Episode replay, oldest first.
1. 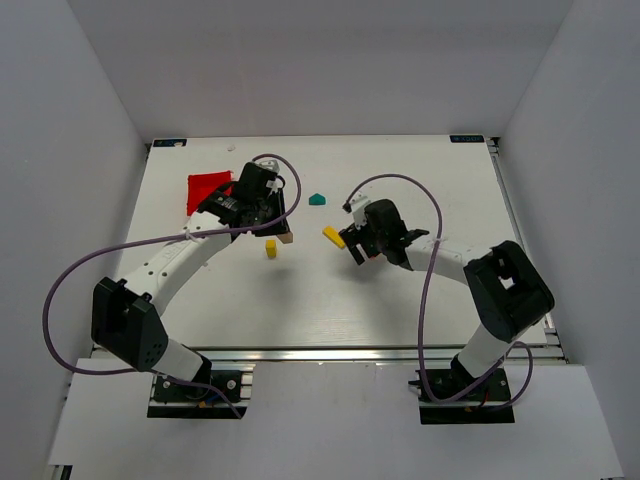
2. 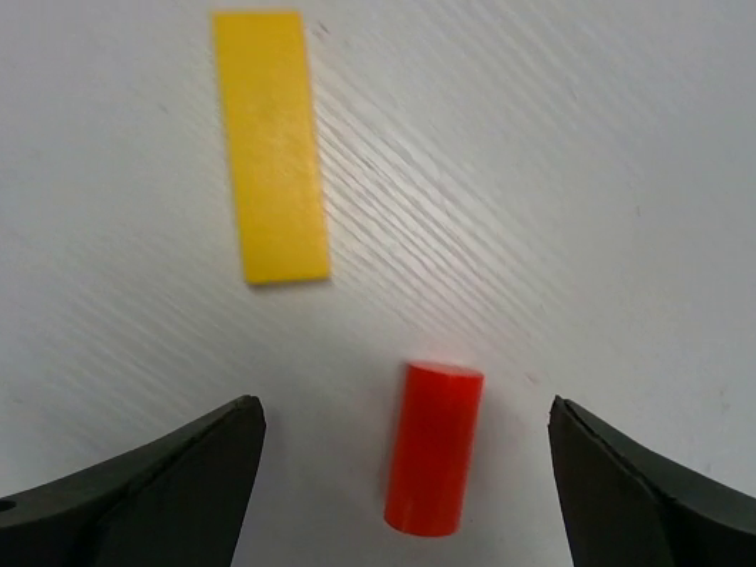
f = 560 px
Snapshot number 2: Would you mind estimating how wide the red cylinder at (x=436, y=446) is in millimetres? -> 25 millimeters.
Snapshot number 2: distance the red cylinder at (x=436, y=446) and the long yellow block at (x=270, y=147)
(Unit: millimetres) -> 100 millimeters.
